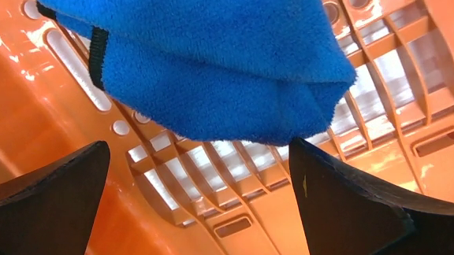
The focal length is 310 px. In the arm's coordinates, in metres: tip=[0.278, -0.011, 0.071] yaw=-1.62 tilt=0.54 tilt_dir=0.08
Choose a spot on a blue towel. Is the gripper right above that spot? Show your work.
Blue towel: at (217, 44)
Where the gripper would land: (203, 125)
Offset right in the picture: about 0.010 m
Offset up in the picture: about 0.051 m
Picture right, in the arm's axes = (cos(yaw), sin(yaw)) = (cos(-1.62), sin(-1.62)) = (-0.049, -0.999)
Picture up, in the arm's axes = (-sin(yaw), cos(yaw)) = (0.999, -0.049)
Move = offset right * picture right + offset up * picture up = 0.010 * (-0.049, -0.999) + 0.051 * (0.999, -0.049) = (0.050, -0.012) m
New position = tip + move = (0.278, -0.011) + (0.050, -0.012) = (0.328, -0.023) m
Length of the move = sqrt(0.050^2 + (-0.012)^2) = 0.051 m
Lined up (within 0.02 m)? 0.051 >= 0.02, so no
